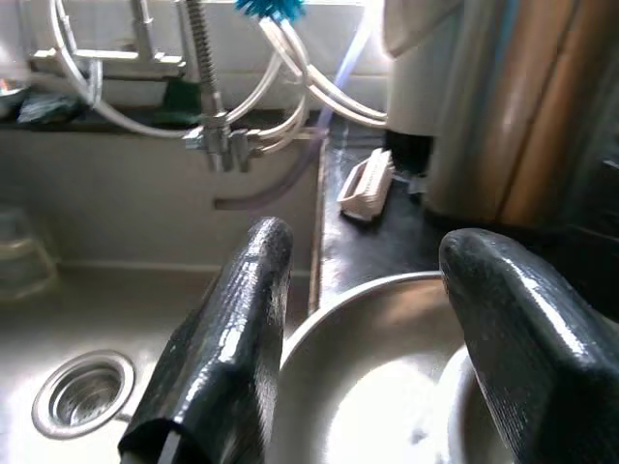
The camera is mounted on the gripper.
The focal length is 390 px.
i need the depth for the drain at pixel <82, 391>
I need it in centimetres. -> 45 centimetres
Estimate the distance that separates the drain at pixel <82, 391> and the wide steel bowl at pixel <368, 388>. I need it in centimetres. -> 41 centimetres
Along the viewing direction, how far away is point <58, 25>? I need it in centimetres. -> 42 centimetres
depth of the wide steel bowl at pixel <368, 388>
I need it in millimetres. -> 191 millimetres
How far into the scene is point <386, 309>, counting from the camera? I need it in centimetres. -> 21 centimetres
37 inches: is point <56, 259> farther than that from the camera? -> nope
